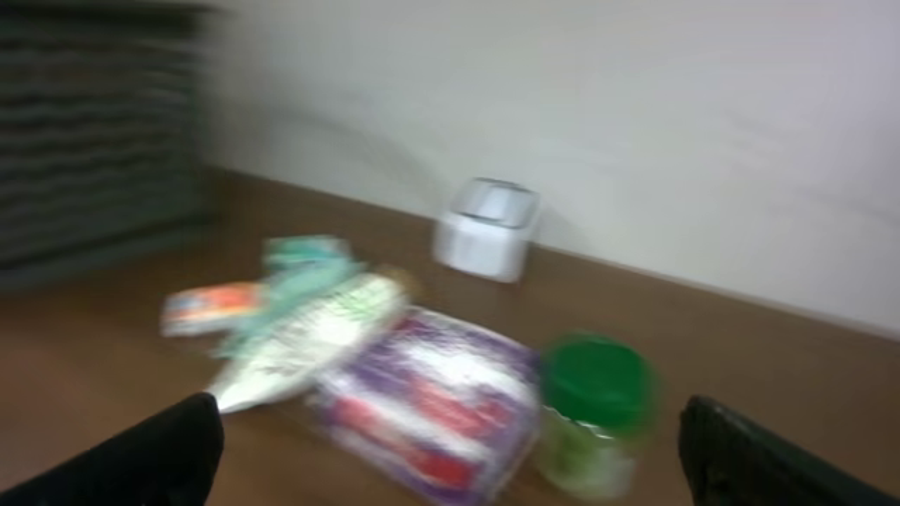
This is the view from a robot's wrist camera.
### How far is the purple-and-white packet at <426, 406> laterally from where the fingertips are in centimetres? Digits only. Count left as positive.
+1.3

### Need the left-right offset of the green-capped jar at <598, 380> wrt the fingertips. I need it in centimetres. Digits only. Positive means left.
-9.1

### Would the purple-and-white packet at <426, 406> remain out ahead of the end effector after it moves 9 cm forward? Return a boolean.
True

### find the forward offset of the green-capped jar at <598, 380> from the fingertips along the approach axis
I need it in centimetres. Digits only.
14.7

